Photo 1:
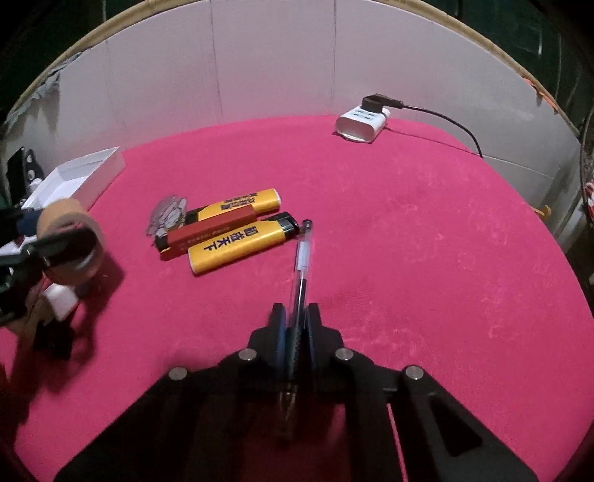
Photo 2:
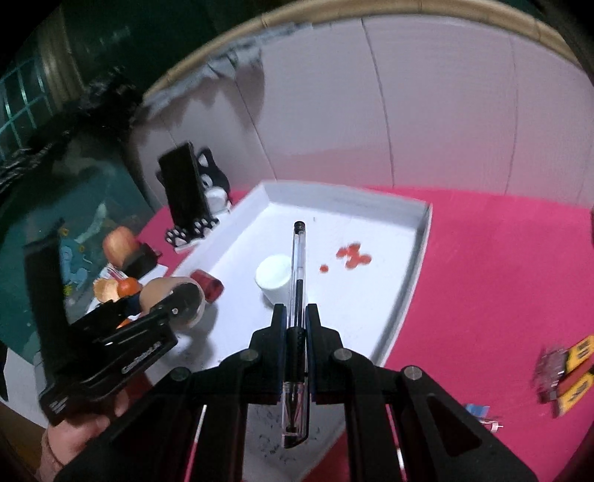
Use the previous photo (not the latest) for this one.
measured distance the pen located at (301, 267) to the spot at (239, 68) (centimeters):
34.4
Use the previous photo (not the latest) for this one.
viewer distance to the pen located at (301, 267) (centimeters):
14.2
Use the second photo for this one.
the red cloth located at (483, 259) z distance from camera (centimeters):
18.7
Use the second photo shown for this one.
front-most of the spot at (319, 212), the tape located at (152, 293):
tape located at (152, 293)
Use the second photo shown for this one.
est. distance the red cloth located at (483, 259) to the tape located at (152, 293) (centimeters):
33.8
